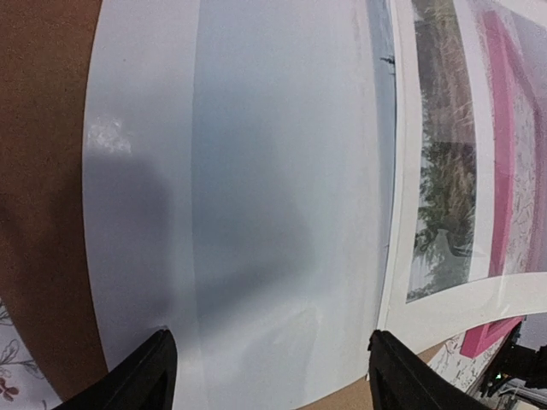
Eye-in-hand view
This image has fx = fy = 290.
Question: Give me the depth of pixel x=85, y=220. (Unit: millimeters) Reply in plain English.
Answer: Pixel x=85, y=220 has a depth from the camera of 83 millimeters.

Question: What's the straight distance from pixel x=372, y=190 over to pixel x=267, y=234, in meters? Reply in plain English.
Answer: The 3D distance between pixel x=372, y=190 and pixel x=267, y=234 comes to 0.063 meters.

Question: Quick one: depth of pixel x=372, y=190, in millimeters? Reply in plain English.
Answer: The depth of pixel x=372, y=190 is 143 millimeters.

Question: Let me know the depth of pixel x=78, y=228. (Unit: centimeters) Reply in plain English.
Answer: Relative to the camera, pixel x=78, y=228 sits at a depth of 8.1 centimeters.

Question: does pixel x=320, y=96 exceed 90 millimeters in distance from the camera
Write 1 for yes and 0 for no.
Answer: 1

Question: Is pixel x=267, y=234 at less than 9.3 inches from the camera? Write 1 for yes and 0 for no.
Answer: 1

